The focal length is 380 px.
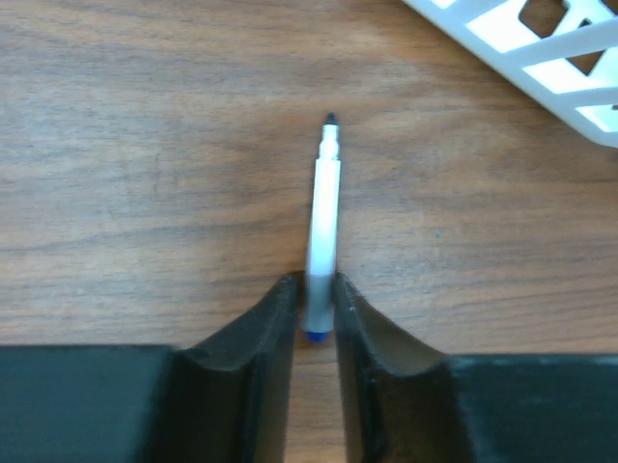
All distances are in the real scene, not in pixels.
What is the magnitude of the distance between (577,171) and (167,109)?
164mm

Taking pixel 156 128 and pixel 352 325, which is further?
pixel 156 128

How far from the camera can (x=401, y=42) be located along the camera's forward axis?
0.14 m

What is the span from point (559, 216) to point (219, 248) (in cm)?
14.2

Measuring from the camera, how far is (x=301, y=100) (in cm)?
13.8

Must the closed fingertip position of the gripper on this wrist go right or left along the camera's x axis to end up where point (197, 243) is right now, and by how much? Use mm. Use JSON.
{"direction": "left", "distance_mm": 44}

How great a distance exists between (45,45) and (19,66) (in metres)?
0.01

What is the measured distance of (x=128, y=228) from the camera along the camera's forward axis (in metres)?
0.14

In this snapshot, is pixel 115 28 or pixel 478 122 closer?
pixel 115 28

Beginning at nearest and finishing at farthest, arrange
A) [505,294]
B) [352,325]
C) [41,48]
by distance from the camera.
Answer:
[352,325]
[41,48]
[505,294]

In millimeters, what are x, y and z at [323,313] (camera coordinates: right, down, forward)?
(3, 30, 150)

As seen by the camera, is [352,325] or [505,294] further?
[505,294]

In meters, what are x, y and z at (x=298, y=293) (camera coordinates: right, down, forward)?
(-0.007, 0.023, 0.153)

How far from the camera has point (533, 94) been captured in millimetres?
127

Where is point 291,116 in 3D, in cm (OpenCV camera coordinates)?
(-0.9, -4.4, 13.8)

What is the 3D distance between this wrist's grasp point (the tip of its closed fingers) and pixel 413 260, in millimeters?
43

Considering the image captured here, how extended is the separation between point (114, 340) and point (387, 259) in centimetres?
11.4

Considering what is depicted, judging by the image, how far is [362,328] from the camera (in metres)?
0.09

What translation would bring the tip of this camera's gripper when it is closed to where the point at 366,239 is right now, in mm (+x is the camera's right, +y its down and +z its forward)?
(21, -17, 3)

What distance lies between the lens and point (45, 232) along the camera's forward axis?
0.14 metres

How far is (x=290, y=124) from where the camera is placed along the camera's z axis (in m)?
0.14

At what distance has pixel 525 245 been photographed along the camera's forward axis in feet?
0.53

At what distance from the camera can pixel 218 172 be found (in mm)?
140

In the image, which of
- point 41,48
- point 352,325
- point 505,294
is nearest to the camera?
point 352,325

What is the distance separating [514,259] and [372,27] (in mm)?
110

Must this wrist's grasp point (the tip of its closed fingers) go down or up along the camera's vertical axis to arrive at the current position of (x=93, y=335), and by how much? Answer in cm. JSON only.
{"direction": "down", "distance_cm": 2.1}
